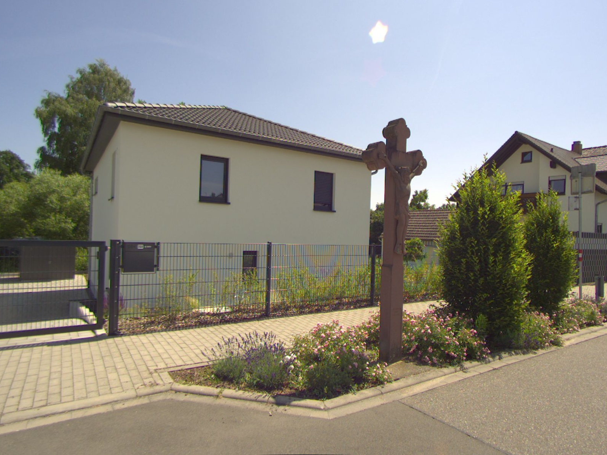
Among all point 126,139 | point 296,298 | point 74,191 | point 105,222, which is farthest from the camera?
point 74,191

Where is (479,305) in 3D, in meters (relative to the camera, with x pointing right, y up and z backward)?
(2.66, -1.14, -5.62)

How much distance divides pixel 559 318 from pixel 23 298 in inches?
732

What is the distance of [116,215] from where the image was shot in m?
10.0

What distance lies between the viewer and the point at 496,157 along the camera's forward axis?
2630 cm

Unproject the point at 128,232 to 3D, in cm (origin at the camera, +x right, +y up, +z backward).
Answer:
(-475, -13, -1016)

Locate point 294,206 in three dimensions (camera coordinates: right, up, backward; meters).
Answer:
(-0.29, 0.70, -13.05)

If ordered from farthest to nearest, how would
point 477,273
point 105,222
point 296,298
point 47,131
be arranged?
point 47,131
point 105,222
point 296,298
point 477,273

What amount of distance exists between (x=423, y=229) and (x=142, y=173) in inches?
1062

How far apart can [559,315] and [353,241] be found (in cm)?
832

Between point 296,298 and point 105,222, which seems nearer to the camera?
point 296,298

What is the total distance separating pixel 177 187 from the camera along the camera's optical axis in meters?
10.8

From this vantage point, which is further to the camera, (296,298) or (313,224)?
(313,224)

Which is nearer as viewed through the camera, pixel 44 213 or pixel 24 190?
pixel 44 213

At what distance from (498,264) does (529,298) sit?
240 centimetres

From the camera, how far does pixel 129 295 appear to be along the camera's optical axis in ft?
33.4

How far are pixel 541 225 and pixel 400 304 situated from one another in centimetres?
317

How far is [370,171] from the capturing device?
4.50 metres

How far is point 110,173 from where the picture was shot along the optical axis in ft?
38.7

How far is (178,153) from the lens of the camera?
1087cm

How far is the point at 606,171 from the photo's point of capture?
935 inches

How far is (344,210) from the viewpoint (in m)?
14.3

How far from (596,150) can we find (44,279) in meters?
40.6
